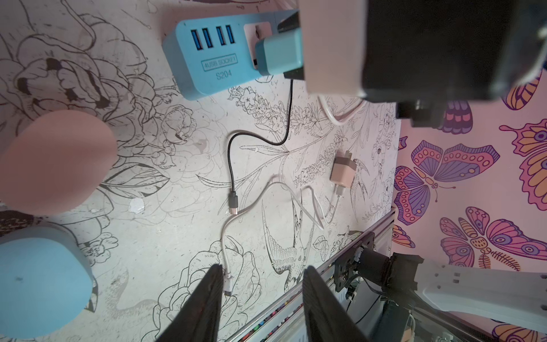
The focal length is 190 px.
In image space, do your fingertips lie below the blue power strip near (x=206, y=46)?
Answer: yes
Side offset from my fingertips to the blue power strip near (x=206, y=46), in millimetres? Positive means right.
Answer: -44
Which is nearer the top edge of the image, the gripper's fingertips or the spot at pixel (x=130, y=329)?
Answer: the gripper's fingertips
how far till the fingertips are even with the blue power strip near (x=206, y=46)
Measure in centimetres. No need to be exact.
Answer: 11
